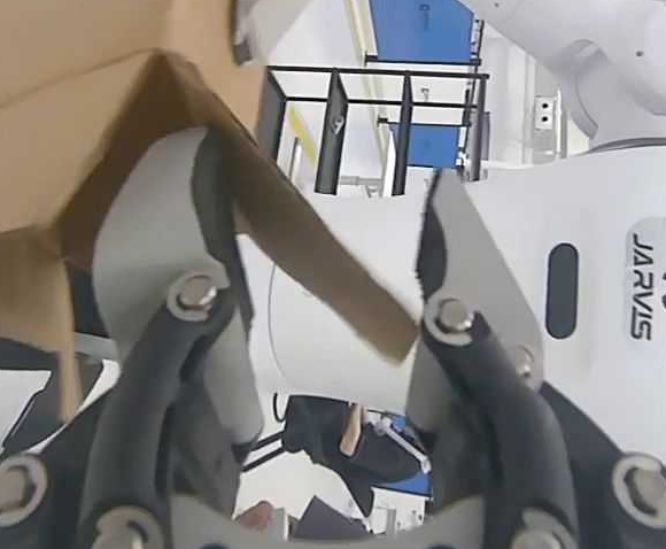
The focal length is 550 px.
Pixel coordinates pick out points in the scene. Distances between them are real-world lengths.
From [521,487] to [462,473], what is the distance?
0.039ft

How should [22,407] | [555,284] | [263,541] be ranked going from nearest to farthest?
[263,541] → [555,284] → [22,407]

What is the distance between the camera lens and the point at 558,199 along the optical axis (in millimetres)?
428

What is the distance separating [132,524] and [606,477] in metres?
0.059

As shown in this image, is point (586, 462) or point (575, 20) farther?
point (575, 20)

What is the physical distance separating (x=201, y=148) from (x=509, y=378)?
0.072 metres

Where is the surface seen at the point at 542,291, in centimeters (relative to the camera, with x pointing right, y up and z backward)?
(15.7, -1.2, -41.6)

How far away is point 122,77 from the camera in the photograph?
0.093 meters

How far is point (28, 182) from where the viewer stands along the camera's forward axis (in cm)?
8.9

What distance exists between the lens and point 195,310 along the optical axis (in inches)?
3.41

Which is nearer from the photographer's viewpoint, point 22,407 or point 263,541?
point 263,541

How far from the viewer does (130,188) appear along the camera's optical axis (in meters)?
0.104

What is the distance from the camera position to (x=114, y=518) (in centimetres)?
6.6

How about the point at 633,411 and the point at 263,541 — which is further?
the point at 633,411

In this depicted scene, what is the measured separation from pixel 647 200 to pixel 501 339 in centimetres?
36.7

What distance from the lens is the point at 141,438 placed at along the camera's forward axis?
75mm

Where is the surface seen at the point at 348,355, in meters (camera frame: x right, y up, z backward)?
(0.014, -0.072, -0.518)

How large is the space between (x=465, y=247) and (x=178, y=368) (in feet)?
0.181

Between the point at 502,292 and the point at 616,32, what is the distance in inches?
19.03

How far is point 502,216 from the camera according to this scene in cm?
45.2

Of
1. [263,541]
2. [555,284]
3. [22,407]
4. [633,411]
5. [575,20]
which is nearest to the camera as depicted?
[263,541]

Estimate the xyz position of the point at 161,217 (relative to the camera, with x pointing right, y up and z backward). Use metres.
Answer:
(-0.031, 0.010, -0.099)

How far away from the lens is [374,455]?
2.348 metres
